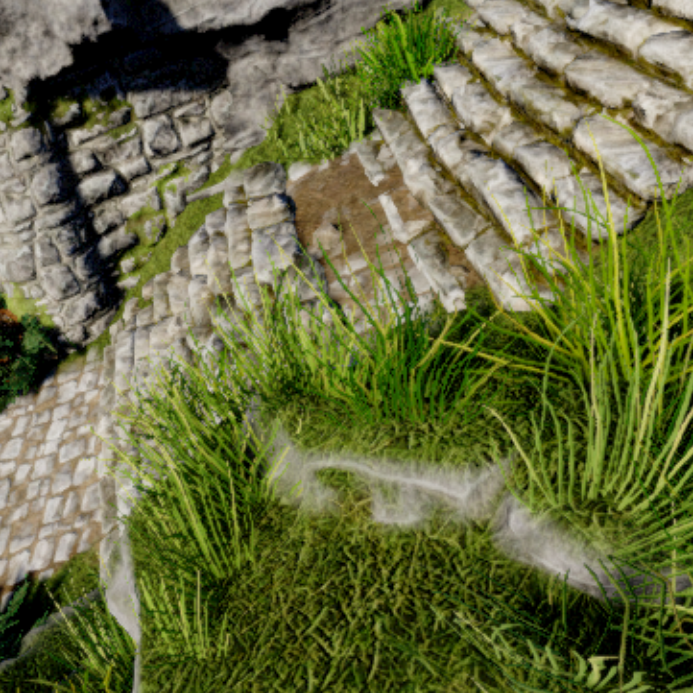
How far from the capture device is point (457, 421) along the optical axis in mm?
2586

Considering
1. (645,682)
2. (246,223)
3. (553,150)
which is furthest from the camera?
(246,223)

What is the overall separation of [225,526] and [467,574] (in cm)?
124

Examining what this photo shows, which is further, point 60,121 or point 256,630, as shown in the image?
point 60,121

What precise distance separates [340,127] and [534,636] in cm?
724

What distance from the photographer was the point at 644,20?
18.6 feet

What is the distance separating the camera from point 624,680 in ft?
6.10

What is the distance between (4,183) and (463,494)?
788cm

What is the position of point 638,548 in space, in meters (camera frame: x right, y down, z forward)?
(0.90, 0.64, 1.96)

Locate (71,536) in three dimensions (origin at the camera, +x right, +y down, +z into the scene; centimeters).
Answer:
(-305, 210, 625)

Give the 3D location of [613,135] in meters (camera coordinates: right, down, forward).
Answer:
(1.94, -1.50, 5.20)

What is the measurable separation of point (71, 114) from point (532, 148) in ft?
19.0

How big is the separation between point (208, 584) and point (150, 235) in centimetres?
733

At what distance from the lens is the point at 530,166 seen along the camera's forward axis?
18.0ft

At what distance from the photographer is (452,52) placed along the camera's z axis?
25.2 ft

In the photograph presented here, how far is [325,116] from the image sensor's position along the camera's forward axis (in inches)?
323

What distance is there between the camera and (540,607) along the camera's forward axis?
2.09m

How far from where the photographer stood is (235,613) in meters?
2.40

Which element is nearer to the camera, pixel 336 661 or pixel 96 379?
pixel 336 661

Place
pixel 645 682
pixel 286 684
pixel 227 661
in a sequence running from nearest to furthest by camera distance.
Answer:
pixel 645 682 < pixel 286 684 < pixel 227 661

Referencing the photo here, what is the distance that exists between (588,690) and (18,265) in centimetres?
869

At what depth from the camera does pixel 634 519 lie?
6.87 ft

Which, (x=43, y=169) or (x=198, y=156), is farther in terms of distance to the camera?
(x=198, y=156)
